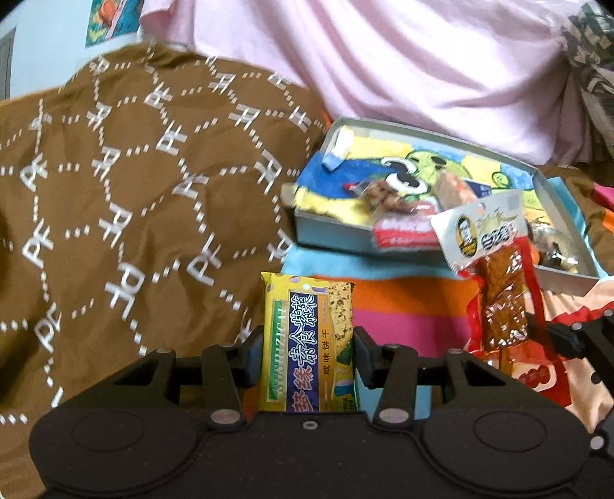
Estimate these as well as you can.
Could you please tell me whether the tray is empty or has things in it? It has things in it
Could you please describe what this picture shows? A black gripper holds a yellow packet upright in front of a brown patterned cloth and a colourful striped sheet, with a red snack packet and a cartoon-decorated tray of wrapped items to the right.
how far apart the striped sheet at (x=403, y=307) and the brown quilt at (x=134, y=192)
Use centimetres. 25.1
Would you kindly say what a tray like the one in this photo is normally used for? Holding or carrying items
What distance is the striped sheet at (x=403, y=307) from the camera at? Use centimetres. 22.8
